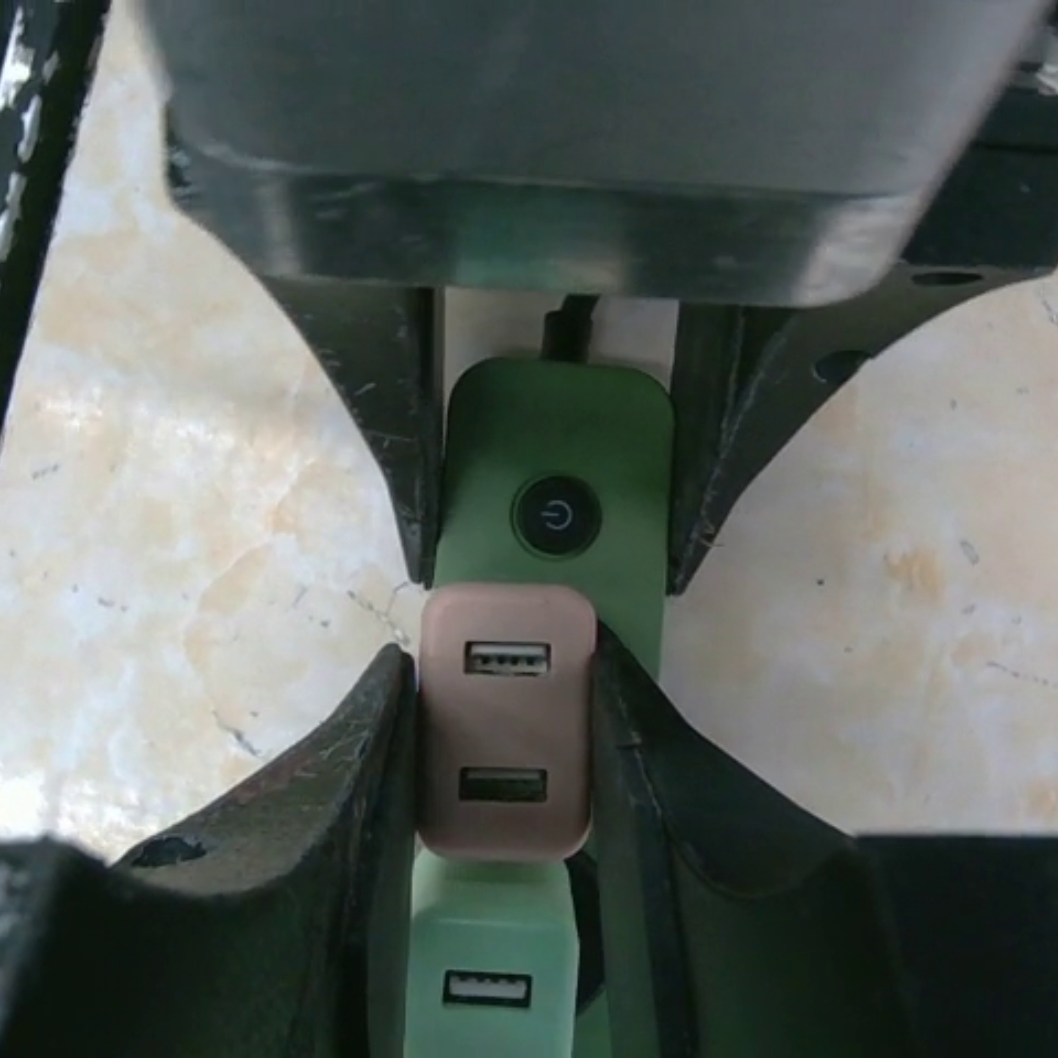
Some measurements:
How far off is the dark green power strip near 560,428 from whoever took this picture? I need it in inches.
Roughly 7 in.

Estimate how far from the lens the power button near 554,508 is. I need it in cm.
The depth is 18 cm.

